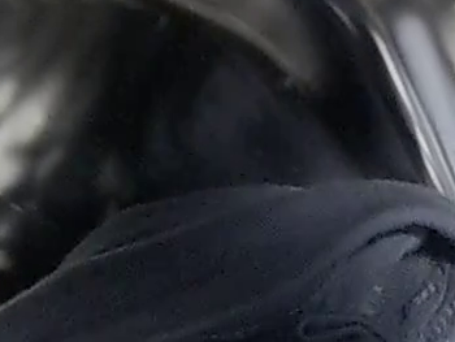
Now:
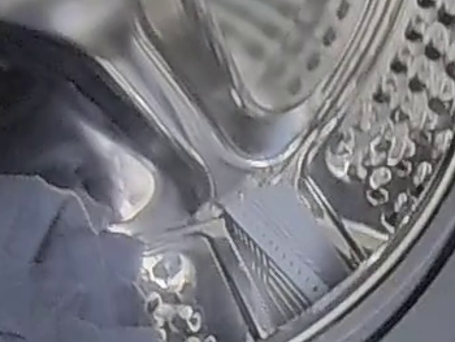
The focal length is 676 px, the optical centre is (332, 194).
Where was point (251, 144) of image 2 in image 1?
out of view
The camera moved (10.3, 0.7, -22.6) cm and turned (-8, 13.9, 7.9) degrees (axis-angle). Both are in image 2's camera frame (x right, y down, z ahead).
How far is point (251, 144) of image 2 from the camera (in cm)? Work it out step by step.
Same point in image 1: out of view, so can't triangulate
Estimated depth ≈ 54.0 cm
